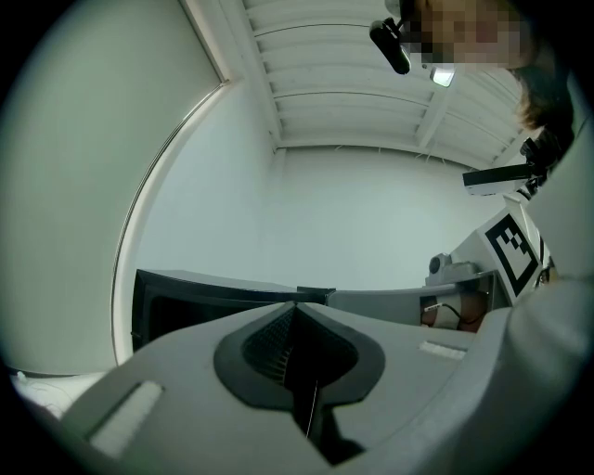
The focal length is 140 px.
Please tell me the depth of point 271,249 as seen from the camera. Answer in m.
1.390 meters
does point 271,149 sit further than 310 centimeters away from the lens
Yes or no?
no
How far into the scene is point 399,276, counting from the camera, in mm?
1190 millimeters
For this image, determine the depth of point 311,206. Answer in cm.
148.2 centimeters
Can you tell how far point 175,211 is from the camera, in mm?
520 millimeters
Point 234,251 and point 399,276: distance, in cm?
153.6 centimeters
